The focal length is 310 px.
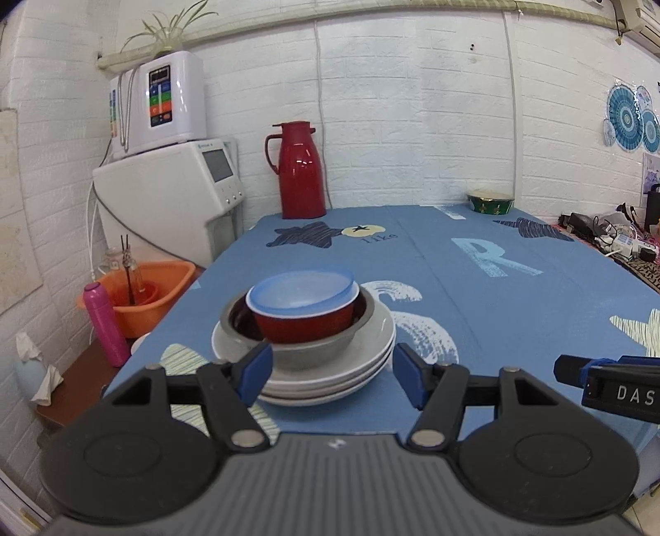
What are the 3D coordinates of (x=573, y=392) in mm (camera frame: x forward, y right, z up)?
(219, 225, -115)

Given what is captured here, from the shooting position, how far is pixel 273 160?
90.2 centimetres

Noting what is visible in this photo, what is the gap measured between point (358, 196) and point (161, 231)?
0.62m

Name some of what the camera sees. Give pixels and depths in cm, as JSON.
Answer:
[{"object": "bench", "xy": [494, 296], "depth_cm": 40.4}]

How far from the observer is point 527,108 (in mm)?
824

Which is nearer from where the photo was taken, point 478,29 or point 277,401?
point 277,401

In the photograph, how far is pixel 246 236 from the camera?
75.8cm

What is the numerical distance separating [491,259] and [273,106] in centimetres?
78.2

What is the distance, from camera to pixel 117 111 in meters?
0.63

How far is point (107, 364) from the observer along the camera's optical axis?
546mm

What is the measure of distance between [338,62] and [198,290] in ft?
2.62

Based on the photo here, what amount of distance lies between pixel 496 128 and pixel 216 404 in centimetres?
111.0

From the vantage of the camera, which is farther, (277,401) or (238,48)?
(238,48)

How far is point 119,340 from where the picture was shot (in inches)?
21.51

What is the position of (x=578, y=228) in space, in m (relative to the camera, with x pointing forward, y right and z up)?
(0.865, 0.865, 0.167)

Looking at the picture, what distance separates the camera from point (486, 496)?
40mm

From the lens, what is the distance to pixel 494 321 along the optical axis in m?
0.35

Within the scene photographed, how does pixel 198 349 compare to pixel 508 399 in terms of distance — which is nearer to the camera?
pixel 508 399
